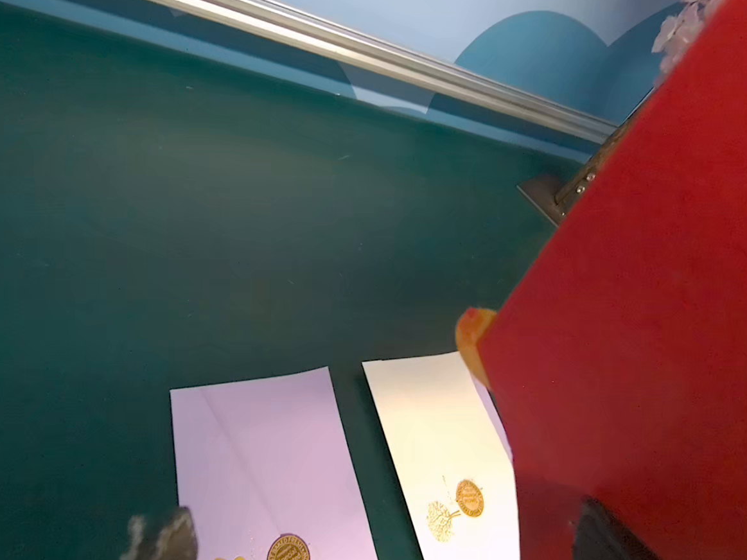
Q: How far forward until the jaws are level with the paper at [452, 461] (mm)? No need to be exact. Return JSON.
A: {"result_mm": 168}
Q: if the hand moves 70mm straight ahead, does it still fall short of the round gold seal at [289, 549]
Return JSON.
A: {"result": true}
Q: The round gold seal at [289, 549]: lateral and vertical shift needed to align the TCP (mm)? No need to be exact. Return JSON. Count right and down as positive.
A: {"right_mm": -56, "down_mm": 162}
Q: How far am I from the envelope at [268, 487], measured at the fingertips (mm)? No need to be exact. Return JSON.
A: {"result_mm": 199}
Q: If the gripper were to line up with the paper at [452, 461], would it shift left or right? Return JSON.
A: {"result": "right"}
